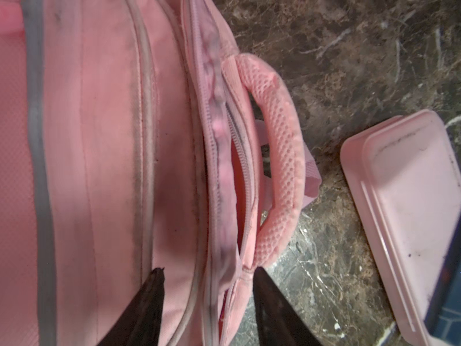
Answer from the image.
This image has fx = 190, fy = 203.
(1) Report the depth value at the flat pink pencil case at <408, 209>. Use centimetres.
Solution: Somewhere near 18.4 cm.
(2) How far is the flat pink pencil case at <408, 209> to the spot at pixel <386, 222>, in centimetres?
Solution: My estimate is 2.1 cm.
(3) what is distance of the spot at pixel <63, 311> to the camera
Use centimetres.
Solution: Depth: 8.3 cm.
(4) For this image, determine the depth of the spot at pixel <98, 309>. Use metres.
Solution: Approximately 0.090 m.
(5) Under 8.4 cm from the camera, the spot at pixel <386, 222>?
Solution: no
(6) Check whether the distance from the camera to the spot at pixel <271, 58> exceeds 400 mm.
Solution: no
